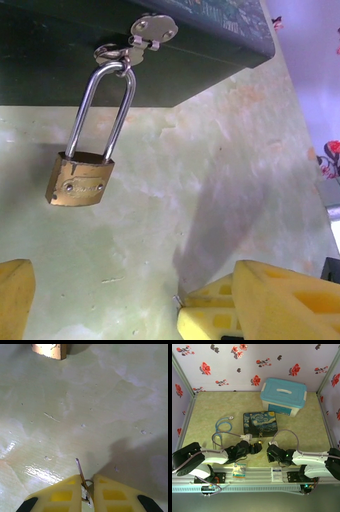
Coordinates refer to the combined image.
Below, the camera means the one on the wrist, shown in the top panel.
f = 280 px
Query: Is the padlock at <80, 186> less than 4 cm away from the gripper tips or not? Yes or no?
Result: No.
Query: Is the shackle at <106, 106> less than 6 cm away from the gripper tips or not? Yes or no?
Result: No.
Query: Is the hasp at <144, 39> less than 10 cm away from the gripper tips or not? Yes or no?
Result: Yes.
